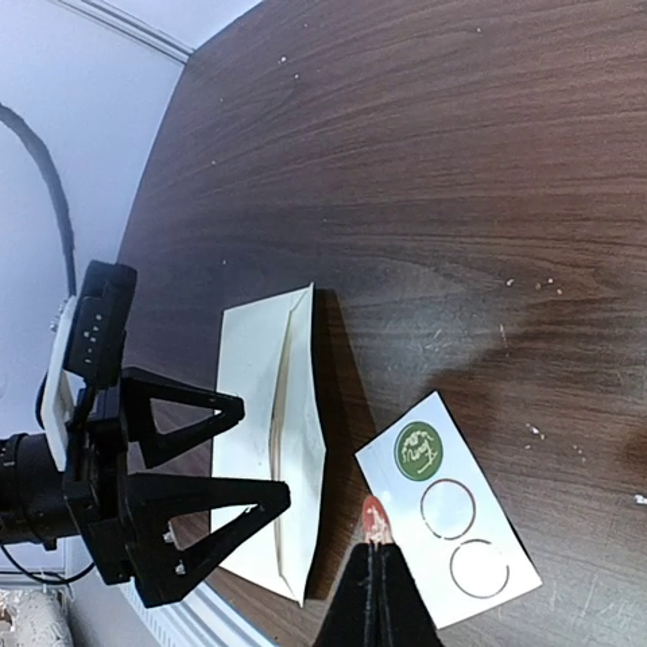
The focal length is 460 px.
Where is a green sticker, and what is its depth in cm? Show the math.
Position in the image: (418, 445)
Edges: (419, 422), (419, 480)
Apparent size = 480 - 422 = 58 px
Real size ≈ 3.2 cm
Depth = focal length × real size / apparent size = 460 × 3.2 / 58 = 25.4 cm
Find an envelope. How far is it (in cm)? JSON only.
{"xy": [264, 351], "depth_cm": 34.4}
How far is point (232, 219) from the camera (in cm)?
42.3
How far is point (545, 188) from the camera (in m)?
0.22
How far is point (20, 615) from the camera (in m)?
0.56
